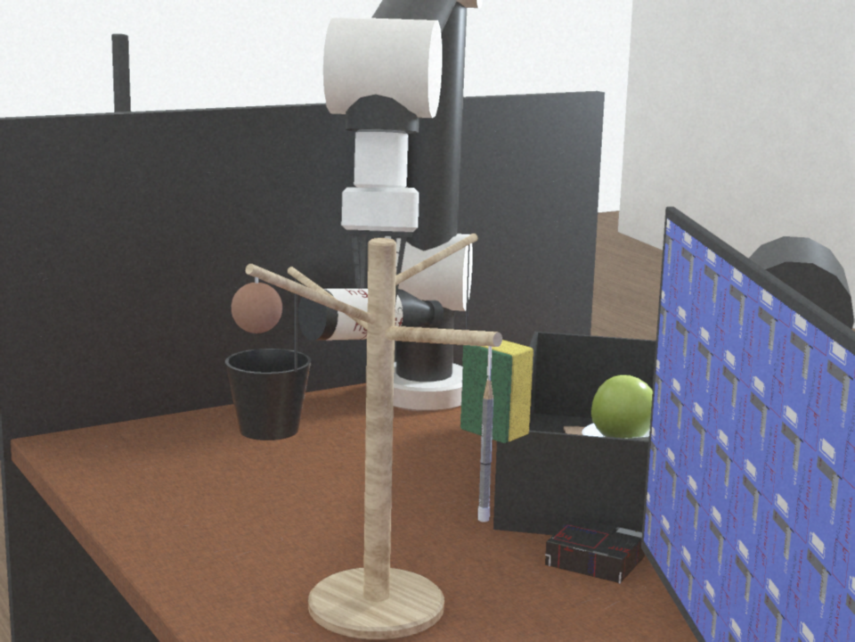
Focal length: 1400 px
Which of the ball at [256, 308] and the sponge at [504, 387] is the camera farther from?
the sponge
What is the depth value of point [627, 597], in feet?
4.7 feet
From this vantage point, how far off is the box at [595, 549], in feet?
4.8 feet
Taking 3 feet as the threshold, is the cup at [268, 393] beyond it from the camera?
yes
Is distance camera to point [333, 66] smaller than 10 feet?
yes
